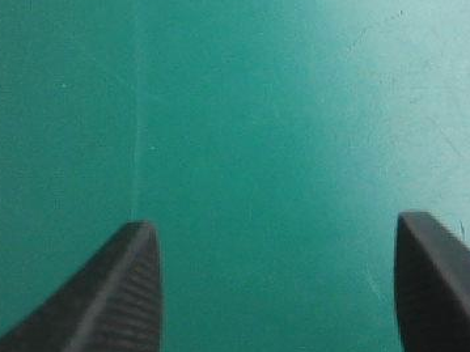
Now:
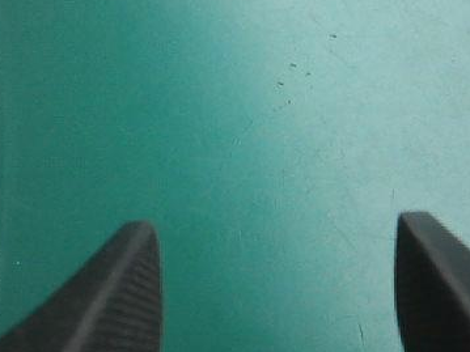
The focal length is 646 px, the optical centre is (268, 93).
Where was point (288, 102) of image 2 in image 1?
[400, 12]
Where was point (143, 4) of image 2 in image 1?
out of view
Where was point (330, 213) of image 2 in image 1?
[437, 121]
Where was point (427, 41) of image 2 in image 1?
out of view
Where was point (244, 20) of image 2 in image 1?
out of view
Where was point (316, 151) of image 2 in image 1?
[426, 61]
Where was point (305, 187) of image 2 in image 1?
[414, 95]
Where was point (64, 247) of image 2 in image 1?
[191, 137]
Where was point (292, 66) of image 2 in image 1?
out of view
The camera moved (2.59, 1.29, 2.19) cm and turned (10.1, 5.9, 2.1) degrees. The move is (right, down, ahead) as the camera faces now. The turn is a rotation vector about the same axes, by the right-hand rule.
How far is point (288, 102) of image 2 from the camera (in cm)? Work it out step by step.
In image 1: (400, 12)
Lens distortion: small
With the camera's turn undone = (400, 12) rotated by (-10.1, -5.9, -2.1) degrees = (330, 123)
Parallax in x = 330 - 288 = 42 px
Pixels from centre = 330 - 268 = 62 px
Depth = (focal length * move right - pixels from centre * move ahead) / parallax = (646 * 2.59 - 62 * 2.19) / 42 = (1673.14 - 135.78) / 42 = 1537.36 / 42 = 36.6 cm
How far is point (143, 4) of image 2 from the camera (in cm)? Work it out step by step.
In image 1: out of view, so can't triangulate
Depth: about 40.4 cm
